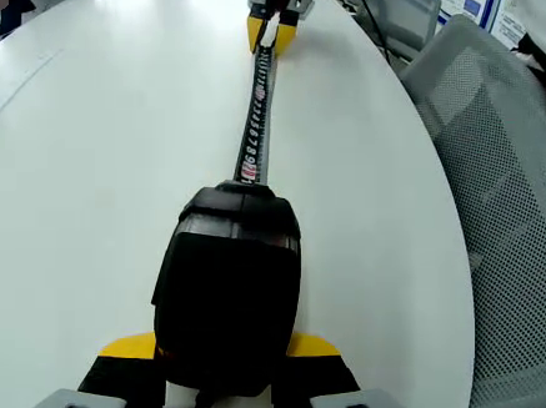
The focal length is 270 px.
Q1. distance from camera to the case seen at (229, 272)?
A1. 6.7 centimeters

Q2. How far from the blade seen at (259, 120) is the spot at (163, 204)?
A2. 10.8 centimeters

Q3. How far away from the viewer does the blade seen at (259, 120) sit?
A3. 22.1 centimeters

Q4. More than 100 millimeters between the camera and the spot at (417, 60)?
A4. yep

